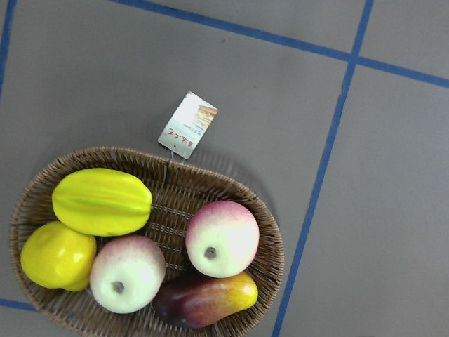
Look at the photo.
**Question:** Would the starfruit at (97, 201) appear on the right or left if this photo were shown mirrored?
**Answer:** Right

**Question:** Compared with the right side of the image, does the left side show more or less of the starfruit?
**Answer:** More

